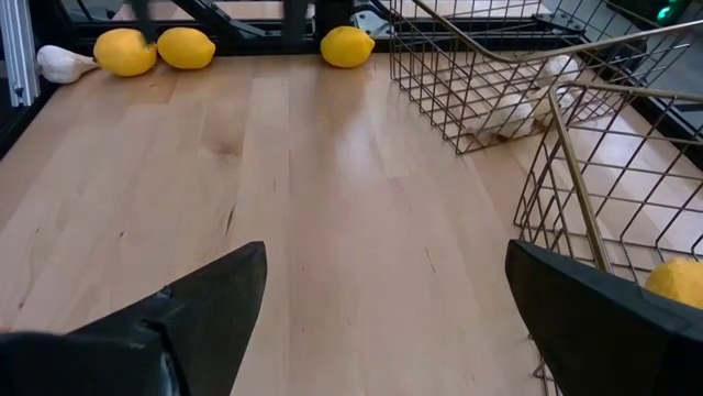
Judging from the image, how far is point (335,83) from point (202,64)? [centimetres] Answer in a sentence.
The segment joining point (335,83) and point (202,64) has a length of 17.8 centimetres.
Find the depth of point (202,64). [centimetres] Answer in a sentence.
In this image, the depth of point (202,64) is roughly 46.6 centimetres.
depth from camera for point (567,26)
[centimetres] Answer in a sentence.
Point (567,26) has a depth from the camera of 56.4 centimetres.
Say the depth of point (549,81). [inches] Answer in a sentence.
The distance from the camera to point (549,81) is 17.5 inches.
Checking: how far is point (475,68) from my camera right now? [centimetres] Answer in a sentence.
Point (475,68) is at a depth of 50.0 centimetres.
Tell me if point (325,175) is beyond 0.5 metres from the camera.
No
